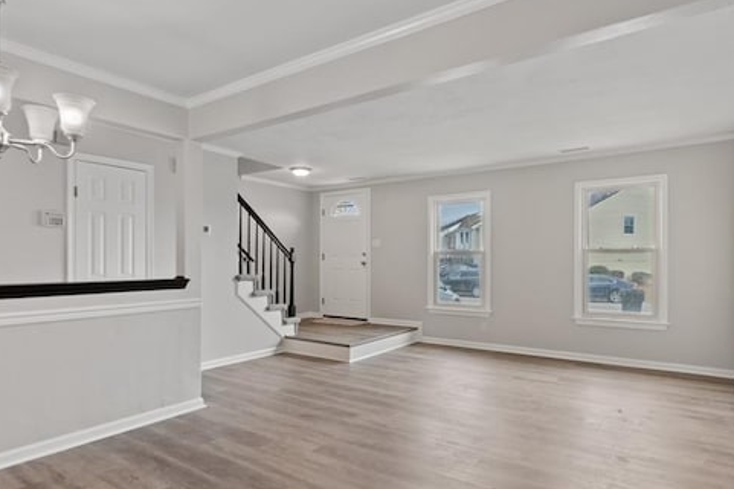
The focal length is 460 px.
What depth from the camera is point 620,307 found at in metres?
5.51

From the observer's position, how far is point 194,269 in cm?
398

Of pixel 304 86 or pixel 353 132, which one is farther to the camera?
pixel 353 132

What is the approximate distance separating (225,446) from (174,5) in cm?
274

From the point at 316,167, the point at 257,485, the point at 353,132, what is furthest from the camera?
the point at 316,167

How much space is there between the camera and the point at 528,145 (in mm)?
5331

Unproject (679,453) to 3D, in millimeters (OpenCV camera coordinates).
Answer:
(2074, 1383, 2920)

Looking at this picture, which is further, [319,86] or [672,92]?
[672,92]

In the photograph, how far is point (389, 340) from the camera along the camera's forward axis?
6469 mm

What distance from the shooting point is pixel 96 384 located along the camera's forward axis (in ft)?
10.9

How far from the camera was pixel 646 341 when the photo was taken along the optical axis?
5.28 meters

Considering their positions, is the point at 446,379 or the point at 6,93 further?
the point at 446,379

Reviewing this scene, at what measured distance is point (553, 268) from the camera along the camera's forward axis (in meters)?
5.95

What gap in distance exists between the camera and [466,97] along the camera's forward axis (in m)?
3.73

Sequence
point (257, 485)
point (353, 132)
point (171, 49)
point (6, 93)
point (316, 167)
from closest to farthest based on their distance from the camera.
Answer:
point (6, 93) < point (257, 485) < point (171, 49) < point (353, 132) < point (316, 167)

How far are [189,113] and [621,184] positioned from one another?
4844 mm

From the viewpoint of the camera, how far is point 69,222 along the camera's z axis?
4.30 metres

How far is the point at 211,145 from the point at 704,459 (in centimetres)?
537

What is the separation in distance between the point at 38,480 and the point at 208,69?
2817mm

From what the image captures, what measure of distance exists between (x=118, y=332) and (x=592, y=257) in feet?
17.3

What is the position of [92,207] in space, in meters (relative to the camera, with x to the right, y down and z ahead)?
(-2.66, -0.35, 4.49)

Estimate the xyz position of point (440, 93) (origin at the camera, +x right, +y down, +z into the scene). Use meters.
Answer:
(0.58, -1.18, 3.68)

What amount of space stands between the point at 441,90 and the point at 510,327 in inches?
150
